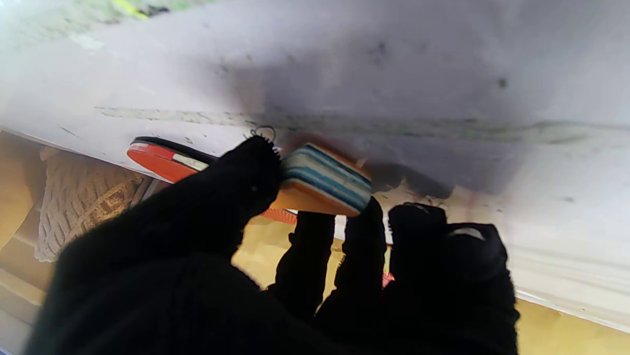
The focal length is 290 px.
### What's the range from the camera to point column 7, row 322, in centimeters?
~37.0 cm

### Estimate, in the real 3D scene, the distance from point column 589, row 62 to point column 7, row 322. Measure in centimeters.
~59.0 cm

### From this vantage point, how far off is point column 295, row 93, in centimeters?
~7.8 cm

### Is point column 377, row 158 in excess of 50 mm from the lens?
Yes

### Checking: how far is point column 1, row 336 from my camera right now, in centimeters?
~36.3 cm

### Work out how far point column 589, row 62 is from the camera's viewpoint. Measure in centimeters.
~4.3 cm

